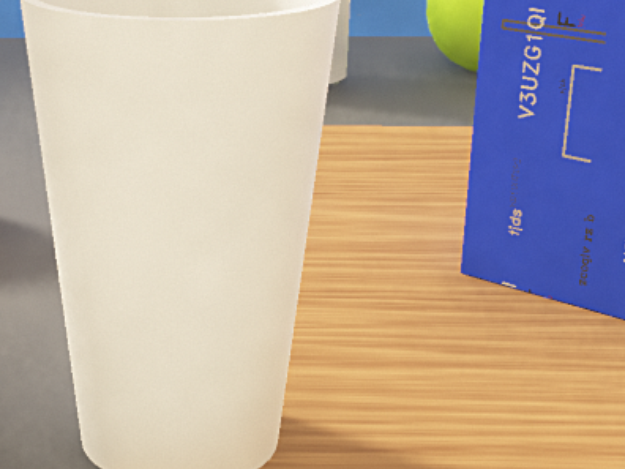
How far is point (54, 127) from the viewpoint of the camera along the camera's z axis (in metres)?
0.270

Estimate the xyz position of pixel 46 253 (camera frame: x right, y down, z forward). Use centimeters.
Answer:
(-9.6, 0.7, 44.5)

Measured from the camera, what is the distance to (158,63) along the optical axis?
0.252 m

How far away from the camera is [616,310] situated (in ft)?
1.329

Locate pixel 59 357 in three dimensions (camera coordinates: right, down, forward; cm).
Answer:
(-7.5, 3.7, 36.5)

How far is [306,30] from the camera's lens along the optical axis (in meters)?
0.265

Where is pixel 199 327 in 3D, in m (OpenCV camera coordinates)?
(-0.025, 0.021, 0.280)

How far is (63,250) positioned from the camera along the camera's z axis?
28.5 cm

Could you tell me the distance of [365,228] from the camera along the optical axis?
1.566 feet

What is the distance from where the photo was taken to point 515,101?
0.407 meters

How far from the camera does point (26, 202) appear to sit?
0.496 metres

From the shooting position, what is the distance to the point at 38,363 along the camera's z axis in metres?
0.361

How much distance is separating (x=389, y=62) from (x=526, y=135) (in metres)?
0.364
